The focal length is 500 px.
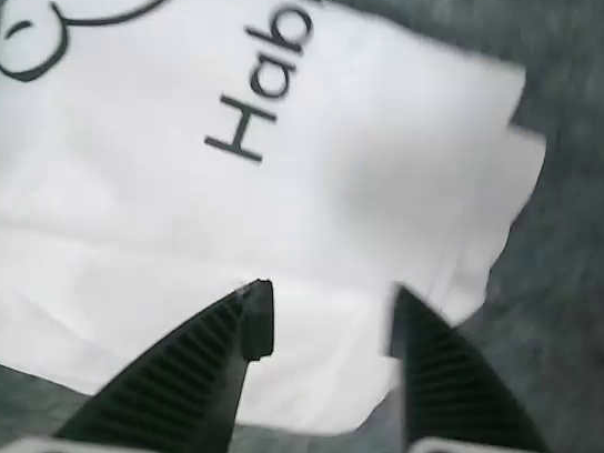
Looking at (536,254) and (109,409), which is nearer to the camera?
(109,409)

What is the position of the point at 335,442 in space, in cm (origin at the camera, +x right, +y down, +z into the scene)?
(1.4, 8.7, 20.6)

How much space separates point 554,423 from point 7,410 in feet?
0.723

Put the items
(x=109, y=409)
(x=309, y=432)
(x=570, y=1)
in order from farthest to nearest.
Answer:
1. (x=309, y=432)
2. (x=570, y=1)
3. (x=109, y=409)

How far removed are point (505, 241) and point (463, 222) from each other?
17mm

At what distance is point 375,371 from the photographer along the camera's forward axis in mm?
199

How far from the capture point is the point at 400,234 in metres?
0.189

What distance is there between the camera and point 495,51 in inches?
6.94

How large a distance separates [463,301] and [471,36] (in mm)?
97

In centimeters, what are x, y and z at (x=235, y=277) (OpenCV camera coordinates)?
(-2.5, 1.9, 19.3)

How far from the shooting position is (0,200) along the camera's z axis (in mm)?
188

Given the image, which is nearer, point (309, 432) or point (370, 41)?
point (370, 41)

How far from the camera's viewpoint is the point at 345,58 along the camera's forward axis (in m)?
0.177

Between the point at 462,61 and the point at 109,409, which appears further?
the point at 462,61

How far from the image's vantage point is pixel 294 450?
0.678 ft

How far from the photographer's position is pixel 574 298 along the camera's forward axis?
0.193 meters

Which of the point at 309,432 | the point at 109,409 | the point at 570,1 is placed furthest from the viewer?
the point at 309,432

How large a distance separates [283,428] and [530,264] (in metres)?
0.115

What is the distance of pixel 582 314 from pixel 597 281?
14 millimetres

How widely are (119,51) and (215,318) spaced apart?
112mm

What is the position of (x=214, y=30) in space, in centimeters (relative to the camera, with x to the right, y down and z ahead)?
(-3.1, -6.9, 17.5)

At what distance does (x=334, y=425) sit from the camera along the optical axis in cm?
20.4

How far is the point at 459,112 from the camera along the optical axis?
0.180 meters
